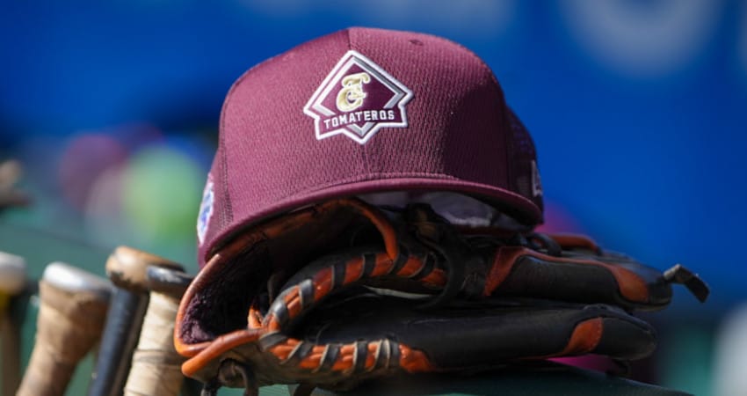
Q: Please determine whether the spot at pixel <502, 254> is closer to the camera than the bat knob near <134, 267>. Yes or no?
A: yes
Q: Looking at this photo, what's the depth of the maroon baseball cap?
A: The distance from the camera to the maroon baseball cap is 30.7in.
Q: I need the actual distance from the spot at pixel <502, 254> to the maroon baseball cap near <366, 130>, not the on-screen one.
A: The direct distance between the spot at pixel <502, 254> and the maroon baseball cap near <366, 130> works out to 4.3in.
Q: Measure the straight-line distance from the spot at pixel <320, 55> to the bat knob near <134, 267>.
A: Going straight from the spot at pixel <320, 55> to the bat knob near <134, 267> covers 9.0in.
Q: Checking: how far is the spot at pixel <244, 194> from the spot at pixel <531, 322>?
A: The distance of the spot at pixel <244, 194> from the spot at pixel <531, 322> is about 6.8in.
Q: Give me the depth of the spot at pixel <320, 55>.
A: The distance from the camera to the spot at pixel <320, 55> is 32.8in.
